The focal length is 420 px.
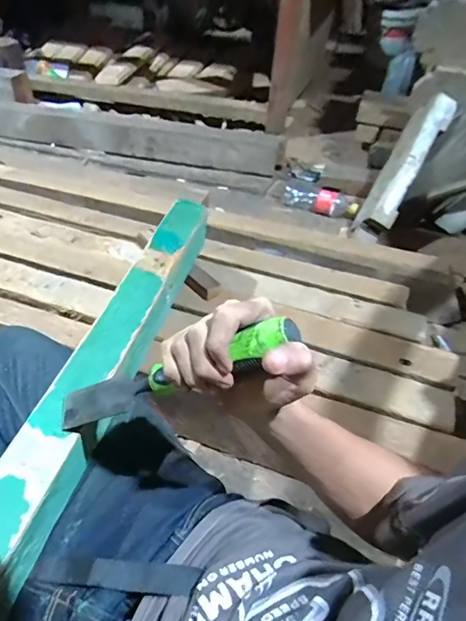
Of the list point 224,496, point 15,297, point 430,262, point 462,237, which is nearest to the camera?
point 224,496

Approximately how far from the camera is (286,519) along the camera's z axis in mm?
444

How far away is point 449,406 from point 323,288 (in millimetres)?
297

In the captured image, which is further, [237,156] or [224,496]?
[237,156]

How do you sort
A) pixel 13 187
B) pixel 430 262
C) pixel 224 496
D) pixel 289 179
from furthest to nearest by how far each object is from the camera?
pixel 289 179, pixel 13 187, pixel 430 262, pixel 224 496

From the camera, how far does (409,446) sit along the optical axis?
568mm

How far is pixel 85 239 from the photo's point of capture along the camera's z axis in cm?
90.9

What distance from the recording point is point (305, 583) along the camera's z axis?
354 millimetres

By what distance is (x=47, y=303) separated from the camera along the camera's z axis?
2.405 ft

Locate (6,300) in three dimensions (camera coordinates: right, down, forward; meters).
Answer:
(-0.413, -0.018, 0.742)

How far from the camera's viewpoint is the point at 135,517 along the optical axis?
436 millimetres

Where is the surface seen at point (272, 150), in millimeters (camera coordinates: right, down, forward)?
(125, -516, 1435)

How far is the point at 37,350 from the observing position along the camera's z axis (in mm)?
577

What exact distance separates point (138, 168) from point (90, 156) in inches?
7.98

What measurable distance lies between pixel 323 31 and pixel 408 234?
1.541 metres

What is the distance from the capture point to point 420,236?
1.225 m

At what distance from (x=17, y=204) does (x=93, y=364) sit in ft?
2.339

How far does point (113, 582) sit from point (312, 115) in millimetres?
2050

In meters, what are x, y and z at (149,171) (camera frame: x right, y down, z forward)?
(-0.299, -0.487, 1.525)

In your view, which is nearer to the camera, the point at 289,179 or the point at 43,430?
the point at 43,430

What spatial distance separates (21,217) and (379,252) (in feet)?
2.616

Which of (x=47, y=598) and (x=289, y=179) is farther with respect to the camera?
(x=289, y=179)

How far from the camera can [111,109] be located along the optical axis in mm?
1955
